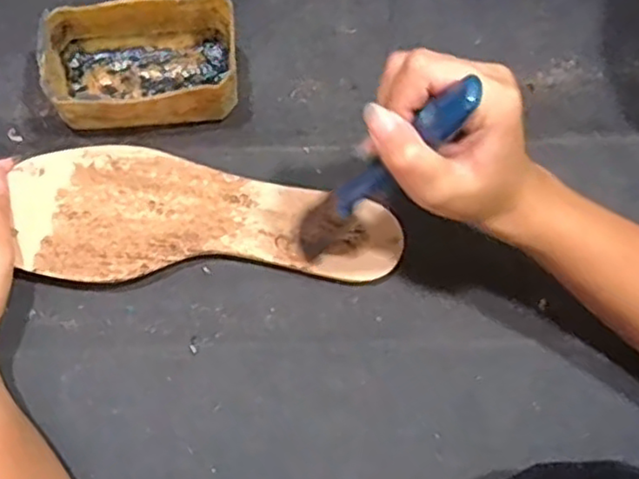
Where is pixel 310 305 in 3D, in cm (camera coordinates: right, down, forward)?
(-0.7, 4.0, 41.4)

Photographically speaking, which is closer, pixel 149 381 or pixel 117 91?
pixel 149 381

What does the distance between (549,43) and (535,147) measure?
9.9 cm

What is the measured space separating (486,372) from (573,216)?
0.12m

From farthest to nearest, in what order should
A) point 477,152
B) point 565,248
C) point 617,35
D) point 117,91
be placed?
point 617,35 → point 117,91 → point 565,248 → point 477,152

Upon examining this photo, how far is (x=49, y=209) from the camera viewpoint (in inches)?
15.07

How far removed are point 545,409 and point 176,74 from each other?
322 mm

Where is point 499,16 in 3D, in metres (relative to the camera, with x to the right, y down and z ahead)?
(0.129, -0.164, 0.506)

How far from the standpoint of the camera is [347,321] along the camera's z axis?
41.4 centimetres

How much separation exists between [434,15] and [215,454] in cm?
33.7

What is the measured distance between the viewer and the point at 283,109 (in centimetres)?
47.5

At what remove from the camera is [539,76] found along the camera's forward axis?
1.680ft

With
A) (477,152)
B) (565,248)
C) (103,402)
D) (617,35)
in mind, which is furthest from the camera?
(617,35)

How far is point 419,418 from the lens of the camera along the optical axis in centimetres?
40.2

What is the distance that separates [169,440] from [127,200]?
143 mm

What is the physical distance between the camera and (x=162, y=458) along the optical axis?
377 millimetres

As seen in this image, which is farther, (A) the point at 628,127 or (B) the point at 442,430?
(A) the point at 628,127

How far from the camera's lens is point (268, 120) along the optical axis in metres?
0.47

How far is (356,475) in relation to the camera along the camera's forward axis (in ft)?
1.27

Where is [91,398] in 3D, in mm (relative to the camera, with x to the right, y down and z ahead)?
(-133, 93, 381)

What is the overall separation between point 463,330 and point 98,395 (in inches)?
8.71

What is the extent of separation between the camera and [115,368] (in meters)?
0.39

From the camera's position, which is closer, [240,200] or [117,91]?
[240,200]
